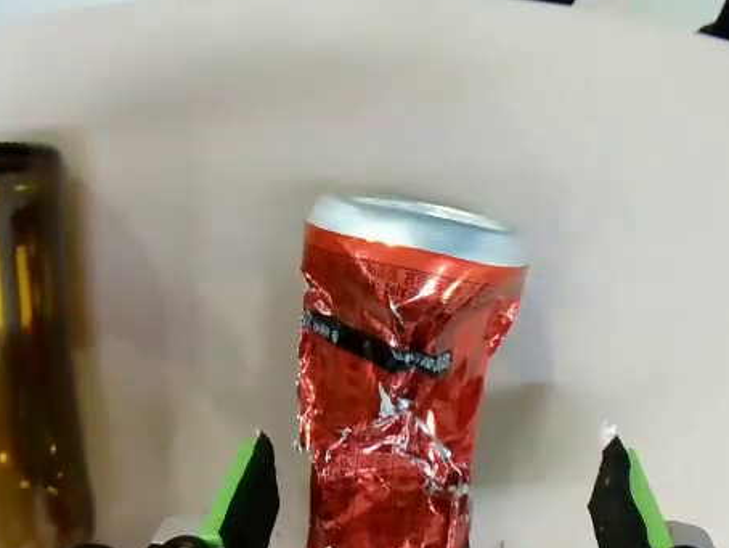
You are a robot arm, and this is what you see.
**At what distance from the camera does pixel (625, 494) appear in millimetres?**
About 113 millimetres.

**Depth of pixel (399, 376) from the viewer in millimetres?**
Its depth is about 116 millimetres.

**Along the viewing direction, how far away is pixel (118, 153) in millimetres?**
154 millimetres.

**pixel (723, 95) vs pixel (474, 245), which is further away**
Pixel (723, 95) is more distant.

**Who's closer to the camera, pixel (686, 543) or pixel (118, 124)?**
Pretty sure it's pixel (686, 543).

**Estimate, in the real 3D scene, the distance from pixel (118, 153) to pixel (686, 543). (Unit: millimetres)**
About 170 millimetres.

